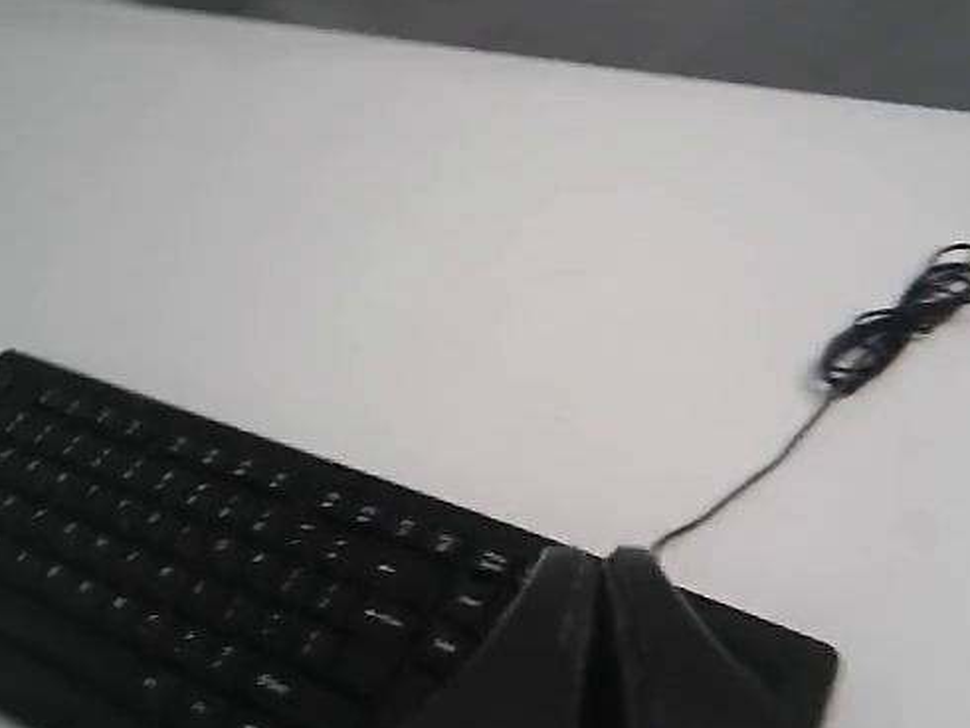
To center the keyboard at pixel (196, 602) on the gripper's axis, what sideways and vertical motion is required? Left 15.1 cm, down 13.8 cm
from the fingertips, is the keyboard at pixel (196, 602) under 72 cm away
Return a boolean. True
